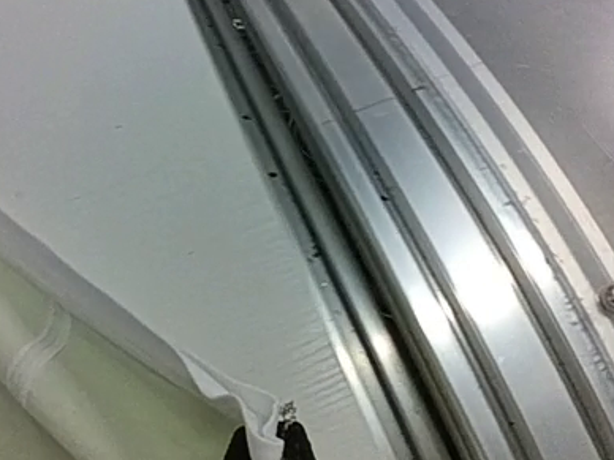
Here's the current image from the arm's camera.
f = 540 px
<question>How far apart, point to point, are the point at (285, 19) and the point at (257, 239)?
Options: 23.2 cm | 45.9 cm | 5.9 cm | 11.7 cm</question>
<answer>11.7 cm</answer>
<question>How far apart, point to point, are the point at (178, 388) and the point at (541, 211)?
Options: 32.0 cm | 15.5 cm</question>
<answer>15.5 cm</answer>
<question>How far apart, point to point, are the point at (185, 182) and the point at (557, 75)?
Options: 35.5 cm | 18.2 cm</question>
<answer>18.2 cm</answer>
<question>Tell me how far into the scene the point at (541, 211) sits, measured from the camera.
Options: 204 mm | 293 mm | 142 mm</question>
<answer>204 mm</answer>
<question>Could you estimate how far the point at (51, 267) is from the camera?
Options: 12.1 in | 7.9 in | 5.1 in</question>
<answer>7.9 in</answer>
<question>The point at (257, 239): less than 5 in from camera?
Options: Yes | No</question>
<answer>No</answer>
